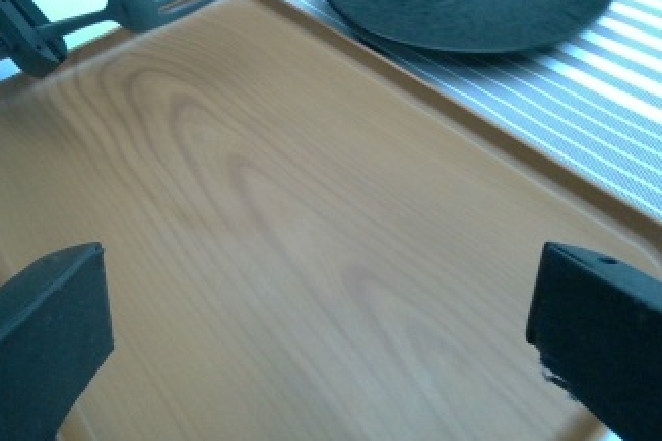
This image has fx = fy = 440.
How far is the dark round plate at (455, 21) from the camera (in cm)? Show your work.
Physical size: about 15.9 cm
Opposite edges: (350, 21), (593, 21)
Apparent size = 593 - 350 = 243 px
Distance = focal length * physical size / apparent size = 440 * 15.9 / 243 = 28.8 cm
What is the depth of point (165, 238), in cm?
23.3
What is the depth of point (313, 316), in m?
0.20
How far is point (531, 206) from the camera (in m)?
0.23
